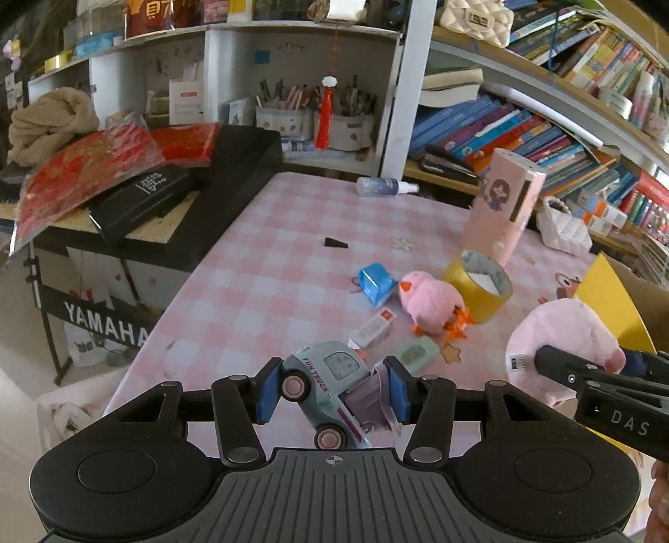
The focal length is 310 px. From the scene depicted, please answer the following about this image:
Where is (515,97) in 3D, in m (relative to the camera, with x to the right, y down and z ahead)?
(0.339, -0.362, 0.436)

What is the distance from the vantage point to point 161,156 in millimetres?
442

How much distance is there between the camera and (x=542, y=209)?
53.1cm

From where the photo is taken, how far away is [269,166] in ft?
1.76

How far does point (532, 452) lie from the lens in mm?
53

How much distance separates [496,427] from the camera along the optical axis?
6.6 centimetres

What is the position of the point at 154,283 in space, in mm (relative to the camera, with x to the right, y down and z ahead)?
(-650, -18, 985)

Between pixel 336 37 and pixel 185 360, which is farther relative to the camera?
pixel 336 37

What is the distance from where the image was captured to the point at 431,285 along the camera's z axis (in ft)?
0.99

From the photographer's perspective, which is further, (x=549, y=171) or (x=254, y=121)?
(x=254, y=121)

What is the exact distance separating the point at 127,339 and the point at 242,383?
849mm

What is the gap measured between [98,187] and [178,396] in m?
0.52

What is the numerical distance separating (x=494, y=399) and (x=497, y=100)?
25.65 inches

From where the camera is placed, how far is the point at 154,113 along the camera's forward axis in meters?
0.67

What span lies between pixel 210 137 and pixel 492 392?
61.0cm

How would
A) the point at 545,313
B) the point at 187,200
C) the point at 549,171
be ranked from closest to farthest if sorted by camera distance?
the point at 545,313 → the point at 187,200 → the point at 549,171

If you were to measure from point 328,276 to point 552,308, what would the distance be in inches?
9.73

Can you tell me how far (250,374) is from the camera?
25.7 centimetres

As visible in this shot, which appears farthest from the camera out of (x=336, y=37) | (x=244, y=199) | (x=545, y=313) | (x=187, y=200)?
(x=336, y=37)

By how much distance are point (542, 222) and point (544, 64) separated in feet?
1.13

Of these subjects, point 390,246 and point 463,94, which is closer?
point 390,246

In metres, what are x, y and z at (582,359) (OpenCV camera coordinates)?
(0.139, 0.040, 0.132)

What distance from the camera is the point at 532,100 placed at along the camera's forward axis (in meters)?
0.43
